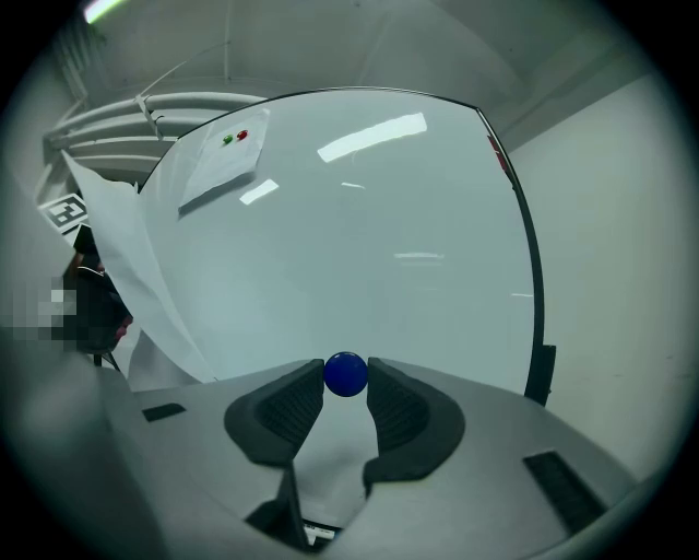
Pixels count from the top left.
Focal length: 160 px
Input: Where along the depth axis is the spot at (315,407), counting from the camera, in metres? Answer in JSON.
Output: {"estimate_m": 0.091}
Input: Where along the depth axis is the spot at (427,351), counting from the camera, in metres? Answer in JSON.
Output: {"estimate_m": 0.146}
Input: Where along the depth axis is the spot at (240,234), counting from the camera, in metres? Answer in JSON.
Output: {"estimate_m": 0.200}
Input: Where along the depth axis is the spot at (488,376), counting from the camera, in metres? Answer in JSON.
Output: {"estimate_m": 0.130}
